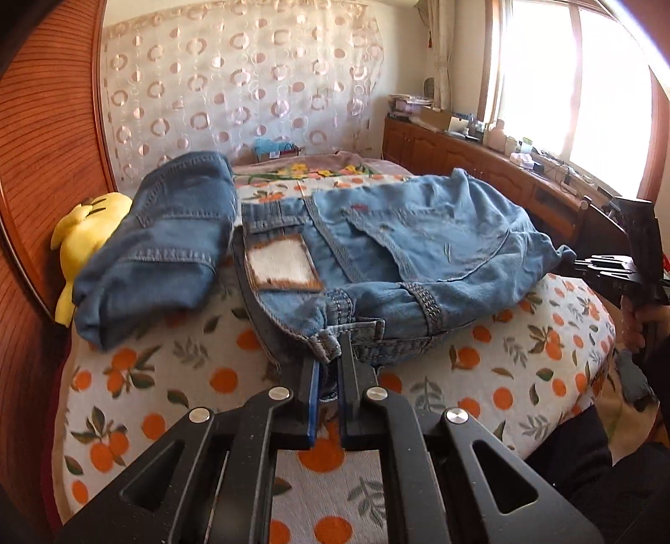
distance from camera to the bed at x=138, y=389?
14.0 cm
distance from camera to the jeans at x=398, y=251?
22.4 cm
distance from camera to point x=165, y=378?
15.2 cm
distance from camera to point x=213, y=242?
21.2 cm
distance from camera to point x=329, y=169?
123.7 cm
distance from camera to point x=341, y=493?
10.8 cm
